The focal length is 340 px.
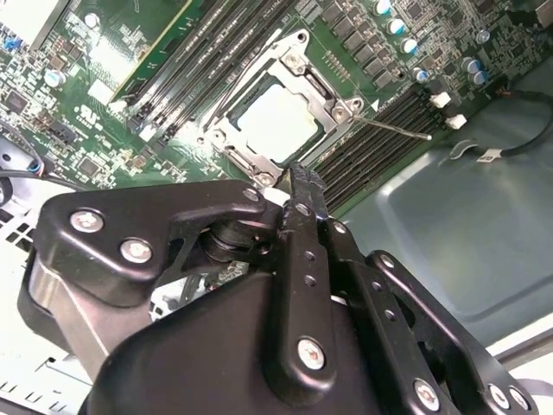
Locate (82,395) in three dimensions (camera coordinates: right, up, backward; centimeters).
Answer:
(-14.3, -14.1, -25.3)

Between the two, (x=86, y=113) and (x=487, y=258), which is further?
(x=86, y=113)

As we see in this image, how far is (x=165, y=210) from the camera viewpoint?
8.5 cm

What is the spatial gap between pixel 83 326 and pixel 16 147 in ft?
0.810

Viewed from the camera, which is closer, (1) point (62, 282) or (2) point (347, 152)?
(1) point (62, 282)

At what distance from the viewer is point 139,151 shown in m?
0.242

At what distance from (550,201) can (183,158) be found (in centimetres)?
21.7

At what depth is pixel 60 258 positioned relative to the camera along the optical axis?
0.065 meters

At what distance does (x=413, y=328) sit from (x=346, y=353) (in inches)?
1.45

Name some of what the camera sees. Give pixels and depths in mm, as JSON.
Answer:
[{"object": "thin silver lever", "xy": [397, 129], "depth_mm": 234}]

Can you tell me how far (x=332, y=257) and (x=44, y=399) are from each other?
0.890 ft

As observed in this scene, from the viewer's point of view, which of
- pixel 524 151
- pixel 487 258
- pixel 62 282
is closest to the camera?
pixel 62 282

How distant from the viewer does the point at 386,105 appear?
0.230 metres

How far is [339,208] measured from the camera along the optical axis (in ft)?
0.881

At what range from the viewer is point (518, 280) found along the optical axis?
150 millimetres

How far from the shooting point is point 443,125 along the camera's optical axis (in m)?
0.228

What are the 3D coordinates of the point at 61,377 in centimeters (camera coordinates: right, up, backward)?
(-15.2, -12.2, -24.1)

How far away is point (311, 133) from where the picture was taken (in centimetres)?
23.1
